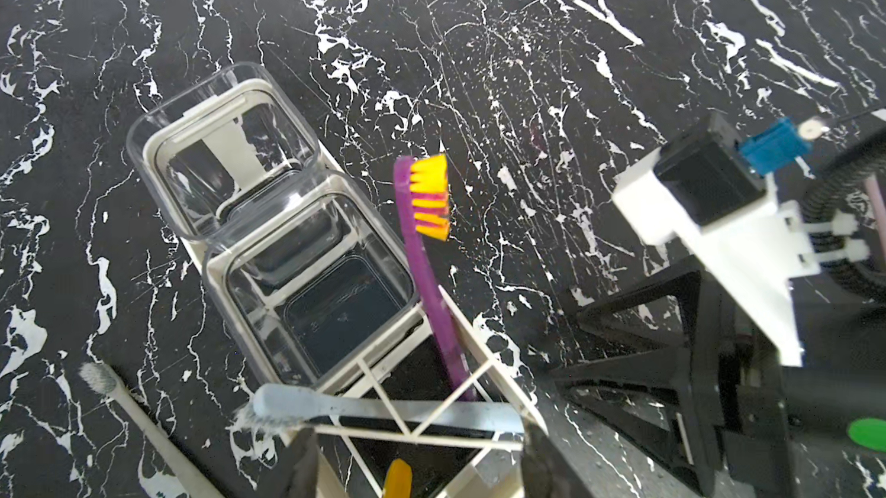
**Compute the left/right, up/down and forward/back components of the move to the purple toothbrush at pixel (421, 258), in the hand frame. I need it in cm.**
left: 0 centimeters, up: 2 centimeters, forward: 5 centimeters

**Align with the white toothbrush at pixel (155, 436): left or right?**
left

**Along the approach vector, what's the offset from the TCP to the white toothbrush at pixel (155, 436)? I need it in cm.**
10 centimeters

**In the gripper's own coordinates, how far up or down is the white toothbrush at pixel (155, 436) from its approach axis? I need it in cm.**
down: 13 centimeters

